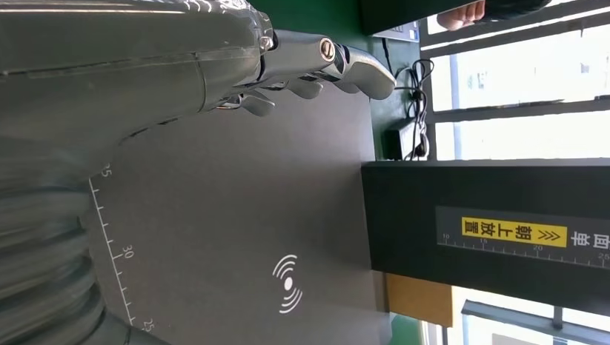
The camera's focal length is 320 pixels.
Estimate how far from the lens the surface at (423,297) is.
A) 43.9 cm B) 93.9 cm C) 200.6 cm
A
Tell which is farther away: the surface at (525,181) or the surface at (129,285).
A) the surface at (525,181) B) the surface at (129,285)
A
What's farther from the viewpoint: the surface at (150,280) or the surface at (605,305)?
A) the surface at (150,280) B) the surface at (605,305)
B
